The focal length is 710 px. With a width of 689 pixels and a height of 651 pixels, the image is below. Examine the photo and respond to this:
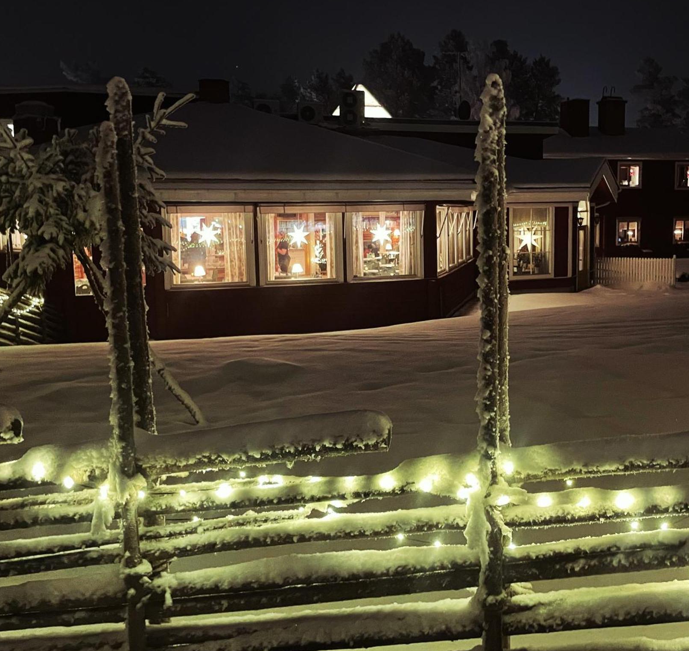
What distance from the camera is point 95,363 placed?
32.8 ft

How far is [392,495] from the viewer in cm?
317

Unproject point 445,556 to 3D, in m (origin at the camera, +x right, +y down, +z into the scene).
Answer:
(0.44, 0.99, 3.14)

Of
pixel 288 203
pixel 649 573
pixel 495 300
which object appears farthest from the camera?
pixel 288 203

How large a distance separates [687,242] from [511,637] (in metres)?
37.4

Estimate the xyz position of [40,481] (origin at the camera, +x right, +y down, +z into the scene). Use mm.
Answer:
(-1289, 663, 3002)

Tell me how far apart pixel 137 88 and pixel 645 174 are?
81.4 ft

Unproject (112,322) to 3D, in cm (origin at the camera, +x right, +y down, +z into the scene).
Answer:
(-101, -1, 308)

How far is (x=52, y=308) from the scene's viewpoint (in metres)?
14.8

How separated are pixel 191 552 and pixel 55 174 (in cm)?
500

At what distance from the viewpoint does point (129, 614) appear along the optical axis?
3081mm

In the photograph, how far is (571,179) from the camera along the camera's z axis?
23.8m

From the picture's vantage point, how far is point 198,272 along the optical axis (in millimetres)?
15109

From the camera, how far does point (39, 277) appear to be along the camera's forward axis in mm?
6833

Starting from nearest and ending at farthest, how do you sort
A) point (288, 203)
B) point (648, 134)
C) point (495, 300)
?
point (495, 300)
point (288, 203)
point (648, 134)

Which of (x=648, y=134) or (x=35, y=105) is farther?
(x=648, y=134)

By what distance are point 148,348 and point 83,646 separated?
1562 millimetres

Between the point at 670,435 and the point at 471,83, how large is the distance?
8203cm

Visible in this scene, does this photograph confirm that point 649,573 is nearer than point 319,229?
Yes

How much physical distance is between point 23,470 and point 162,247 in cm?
443

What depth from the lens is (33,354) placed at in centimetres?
1103

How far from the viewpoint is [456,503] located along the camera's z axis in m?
3.47

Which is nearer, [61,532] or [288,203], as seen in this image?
[61,532]
